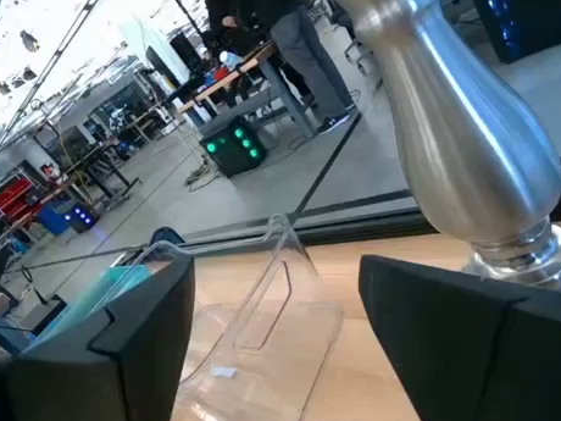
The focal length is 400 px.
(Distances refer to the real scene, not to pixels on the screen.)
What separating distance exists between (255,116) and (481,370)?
13.151ft

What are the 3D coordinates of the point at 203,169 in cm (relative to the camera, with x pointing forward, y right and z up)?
(482.6, -96.3, 51.4)

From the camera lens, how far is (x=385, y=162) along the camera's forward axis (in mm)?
2405

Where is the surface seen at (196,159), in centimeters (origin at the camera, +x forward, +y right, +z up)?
(535.1, -115.3, 70.5)

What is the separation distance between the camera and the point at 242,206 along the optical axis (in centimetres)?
319.2

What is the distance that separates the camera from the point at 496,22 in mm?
2345

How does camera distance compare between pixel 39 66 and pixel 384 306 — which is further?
pixel 39 66

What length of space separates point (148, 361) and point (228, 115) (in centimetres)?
381.3

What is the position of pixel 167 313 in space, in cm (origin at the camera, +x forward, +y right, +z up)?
(7.9, -2.3, -2.1)

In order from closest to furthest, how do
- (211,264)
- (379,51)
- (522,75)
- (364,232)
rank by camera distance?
1. (379,51)
2. (364,232)
3. (211,264)
4. (522,75)

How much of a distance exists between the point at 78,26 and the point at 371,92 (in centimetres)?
356.0

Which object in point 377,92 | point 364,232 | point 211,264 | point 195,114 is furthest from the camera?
point 195,114

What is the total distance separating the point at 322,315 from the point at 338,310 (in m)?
0.016

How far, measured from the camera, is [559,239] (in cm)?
20.8

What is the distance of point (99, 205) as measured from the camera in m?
5.254

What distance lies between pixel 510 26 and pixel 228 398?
266.9cm

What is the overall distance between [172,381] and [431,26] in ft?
0.499

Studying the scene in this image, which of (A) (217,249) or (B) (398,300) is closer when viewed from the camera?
(B) (398,300)

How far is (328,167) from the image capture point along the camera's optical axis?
2.821m

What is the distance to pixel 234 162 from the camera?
3.887m

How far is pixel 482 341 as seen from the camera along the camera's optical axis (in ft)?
0.209

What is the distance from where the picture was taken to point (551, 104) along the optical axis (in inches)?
75.56

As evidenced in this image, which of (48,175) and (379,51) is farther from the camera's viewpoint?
(48,175)
